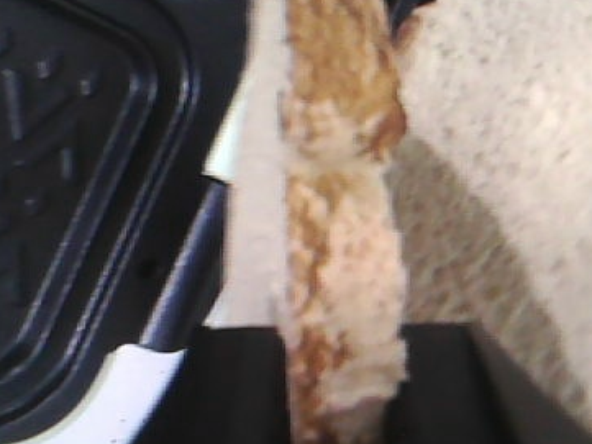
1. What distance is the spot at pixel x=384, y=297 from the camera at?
10 centimetres, roughly.
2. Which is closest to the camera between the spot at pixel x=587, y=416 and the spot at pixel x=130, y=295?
Closer: the spot at pixel x=587, y=416
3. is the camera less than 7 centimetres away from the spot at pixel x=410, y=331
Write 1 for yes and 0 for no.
0
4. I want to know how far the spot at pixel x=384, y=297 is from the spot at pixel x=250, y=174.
Best guess: 6 centimetres.
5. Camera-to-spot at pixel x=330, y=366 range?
I'd estimate 10 centimetres.
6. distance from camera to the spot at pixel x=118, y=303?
Close to 23 centimetres.
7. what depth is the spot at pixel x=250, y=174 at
Close to 16 centimetres.
